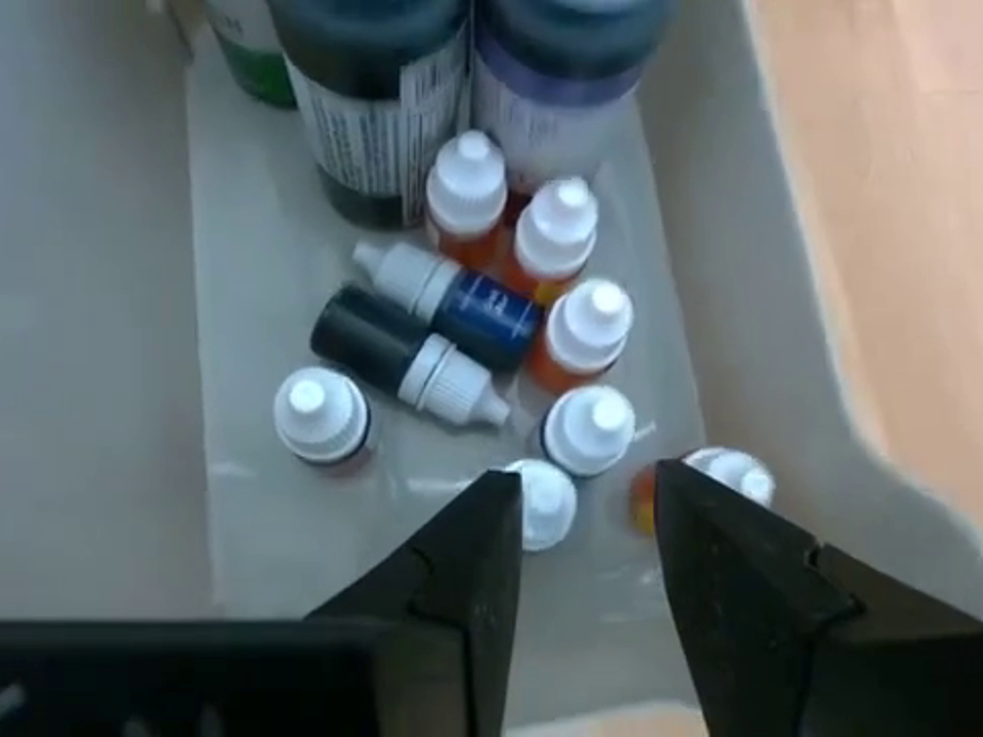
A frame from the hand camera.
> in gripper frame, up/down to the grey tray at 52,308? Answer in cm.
up 2.8
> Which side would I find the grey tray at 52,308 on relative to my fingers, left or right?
left
